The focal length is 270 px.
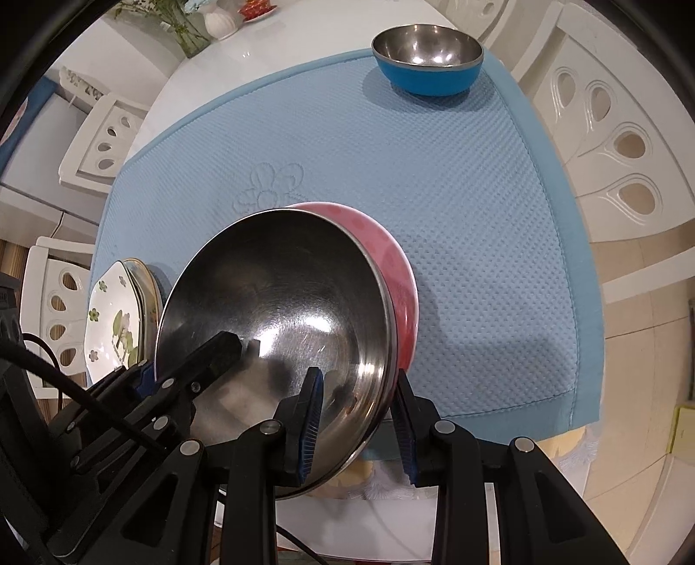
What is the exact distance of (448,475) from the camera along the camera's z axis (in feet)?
0.180

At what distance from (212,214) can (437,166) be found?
0.246 meters

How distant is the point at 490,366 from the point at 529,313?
5.4cm

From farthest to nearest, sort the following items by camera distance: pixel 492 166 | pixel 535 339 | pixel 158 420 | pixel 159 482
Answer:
pixel 492 166, pixel 535 339, pixel 158 420, pixel 159 482

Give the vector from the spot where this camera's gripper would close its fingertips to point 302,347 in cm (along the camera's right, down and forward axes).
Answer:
(-2.8, -1.3, 2.4)

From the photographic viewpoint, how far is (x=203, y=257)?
0.428 ft

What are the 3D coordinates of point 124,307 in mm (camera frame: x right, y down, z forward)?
(-273, -1, 243)

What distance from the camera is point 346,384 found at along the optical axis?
13.7 centimetres

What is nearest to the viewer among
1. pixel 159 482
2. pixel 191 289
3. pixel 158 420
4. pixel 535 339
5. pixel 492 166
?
pixel 159 482

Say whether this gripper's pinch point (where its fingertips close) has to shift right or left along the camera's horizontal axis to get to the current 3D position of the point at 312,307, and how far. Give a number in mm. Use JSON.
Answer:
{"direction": "left", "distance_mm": 21}

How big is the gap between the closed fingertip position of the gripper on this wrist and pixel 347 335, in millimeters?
25

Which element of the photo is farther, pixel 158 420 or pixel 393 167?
pixel 393 167

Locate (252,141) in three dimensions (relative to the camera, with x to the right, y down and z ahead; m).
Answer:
(-0.120, -0.206, 0.272)

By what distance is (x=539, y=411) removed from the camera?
166mm

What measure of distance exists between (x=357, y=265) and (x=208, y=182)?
0.278 m

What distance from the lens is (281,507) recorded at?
0.206m

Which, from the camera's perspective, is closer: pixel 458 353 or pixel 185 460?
pixel 185 460

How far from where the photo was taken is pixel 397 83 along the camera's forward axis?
0.207 m

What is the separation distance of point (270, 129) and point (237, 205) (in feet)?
0.362

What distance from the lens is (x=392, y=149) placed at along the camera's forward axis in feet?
0.745

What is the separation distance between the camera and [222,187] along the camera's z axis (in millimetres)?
271

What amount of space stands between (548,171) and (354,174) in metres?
0.197

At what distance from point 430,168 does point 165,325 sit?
24.2 cm

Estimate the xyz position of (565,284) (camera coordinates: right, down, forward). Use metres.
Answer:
(0.185, -0.020, 0.175)

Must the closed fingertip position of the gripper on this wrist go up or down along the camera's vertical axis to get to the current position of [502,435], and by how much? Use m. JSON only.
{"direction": "down", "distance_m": 0.065}

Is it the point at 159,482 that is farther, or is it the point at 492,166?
the point at 492,166

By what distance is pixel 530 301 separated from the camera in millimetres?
182
